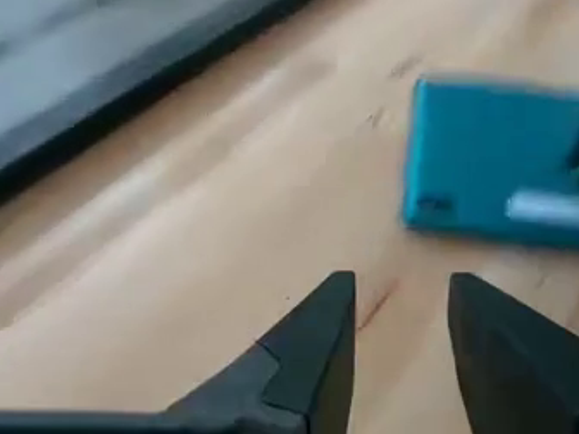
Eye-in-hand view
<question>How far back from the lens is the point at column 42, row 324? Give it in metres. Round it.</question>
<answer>0.22 m</answer>
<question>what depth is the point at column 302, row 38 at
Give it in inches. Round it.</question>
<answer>13 in</answer>
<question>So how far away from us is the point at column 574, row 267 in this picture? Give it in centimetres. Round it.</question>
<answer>22 cm</answer>
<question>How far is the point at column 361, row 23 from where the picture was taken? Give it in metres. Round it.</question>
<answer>0.34 m</answer>
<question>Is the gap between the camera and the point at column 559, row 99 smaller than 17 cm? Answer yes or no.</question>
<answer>no</answer>
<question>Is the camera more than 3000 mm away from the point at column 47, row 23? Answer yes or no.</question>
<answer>no</answer>
